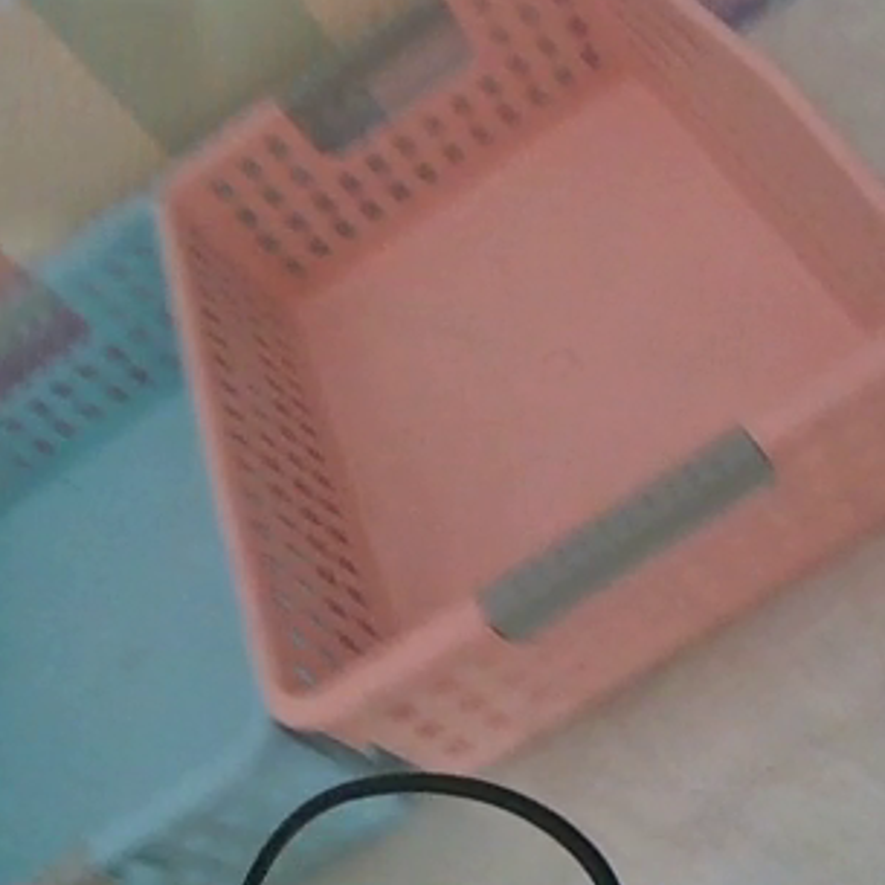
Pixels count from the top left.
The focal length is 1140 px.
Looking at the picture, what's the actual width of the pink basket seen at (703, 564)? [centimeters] 21.0 cm.
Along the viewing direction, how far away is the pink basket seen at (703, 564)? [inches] 12.4 in.
